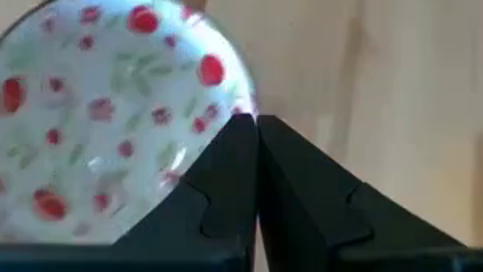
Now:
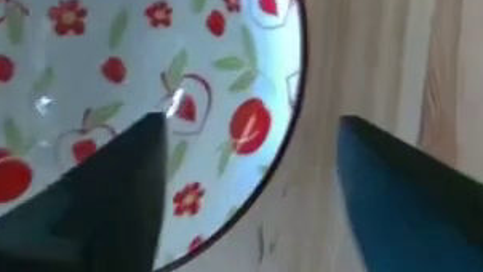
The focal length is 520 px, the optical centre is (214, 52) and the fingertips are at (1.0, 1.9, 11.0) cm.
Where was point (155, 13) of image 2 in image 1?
[159, 115]
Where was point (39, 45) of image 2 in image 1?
[79, 125]
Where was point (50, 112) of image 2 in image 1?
[79, 171]
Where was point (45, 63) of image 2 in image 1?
[81, 137]
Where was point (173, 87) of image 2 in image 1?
[164, 164]
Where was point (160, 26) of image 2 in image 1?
[161, 123]
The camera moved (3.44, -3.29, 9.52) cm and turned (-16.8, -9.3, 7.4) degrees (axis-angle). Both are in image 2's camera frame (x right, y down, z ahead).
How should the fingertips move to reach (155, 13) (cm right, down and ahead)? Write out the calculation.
In image 1: (159, 115)
Lens distortion: small
With the camera's turn undone = (159, 115) rotated by (16.8, 9.3, -7.4) degrees = (243, -37)
Shift in x = 243 - 155 = 88 px
Pixels from centre = 243 - 214 = 29 px
Depth = (focal length * move right - pixels from centre * move ahead) / shift = (520 * 3.44 - 29 * 9.52) / 88 = (1788.8 - 276.08) / 88 = 1512.72 / 88 = 17.2 cm
Right of the camera = (x - centre x) * depth / focal length = (155 - 214) * 17.2 / 520 = -2.0 cm
Down from the camera = (y - centre y) * depth / focal length = (13 - 52) * 17.2 / 520 = -1.3 cm
From the fingertips = (right, down, depth) - fingertips = (-2.0, -1.3, 17.2) - (1.0, 1.9, 11.0) = (-3.0, -3.2, 6.2) cm
Between the fingers? no
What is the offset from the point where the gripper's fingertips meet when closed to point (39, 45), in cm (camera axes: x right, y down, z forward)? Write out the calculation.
In image 1: (79, 125)
Lens distortion: small
With the camera's turn undone = (79, 125) rotated by (16.8, 9.3, -7.4) degrees = (167, -17)
Shift in x = 167 - 39 = 128 px
Pixels from centre = 167 - 214 = -47 px
Depth = (focal length * move right - pixels from centre * move ahead) / shift = (520 * 3.44 - (-47) * 9.52) / 128 = (1788.8 - (-447.44)) / 128 = 2236.24 / 128 = 17.5 cm
Right of the camera = (x - centre x) * depth / focal length = (39 - 214) * 17.5 / 520 = -5.9 cm
Down from the camera = (y - centre y) * depth / focal length = (45 - 52) * 17.5 / 520 = -0.2 cm
From the fingertips = (right, down, depth) - fingertips = (-5.9, -0.2, 17.5) - (1.0, 1.9, 11.0) = (-6.9, -2.1, 6.5) cm
Between the fingers? no
